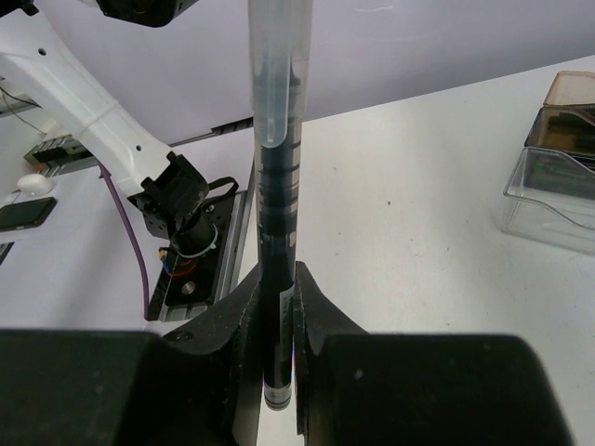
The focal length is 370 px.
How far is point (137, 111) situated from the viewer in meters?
0.735

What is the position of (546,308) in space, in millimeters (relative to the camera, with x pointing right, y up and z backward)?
(239, -78, -347)

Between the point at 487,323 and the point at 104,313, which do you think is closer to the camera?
the point at 487,323

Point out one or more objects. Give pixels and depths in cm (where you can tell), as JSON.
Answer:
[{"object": "tinted organiser tray", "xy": [558, 167], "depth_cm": 40.1}, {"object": "clear cap", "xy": [277, 139]}]

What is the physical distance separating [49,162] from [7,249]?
0.308 meters

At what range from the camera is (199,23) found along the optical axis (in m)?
0.607

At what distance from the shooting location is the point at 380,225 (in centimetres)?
47.4

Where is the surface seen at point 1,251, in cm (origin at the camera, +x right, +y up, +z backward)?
(-58.7, -4.5, -71.2)

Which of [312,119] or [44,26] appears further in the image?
[312,119]

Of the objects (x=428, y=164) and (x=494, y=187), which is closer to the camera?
(x=494, y=187)

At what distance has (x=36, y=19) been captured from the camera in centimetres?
34.4

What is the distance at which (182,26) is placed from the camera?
2.006 feet

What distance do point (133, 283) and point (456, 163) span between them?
50.1 centimetres

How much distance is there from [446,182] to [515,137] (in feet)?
0.415

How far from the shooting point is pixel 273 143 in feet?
0.249

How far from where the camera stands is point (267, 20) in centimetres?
6.3

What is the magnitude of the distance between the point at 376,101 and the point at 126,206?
515 mm

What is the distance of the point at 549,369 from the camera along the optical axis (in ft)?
1.029
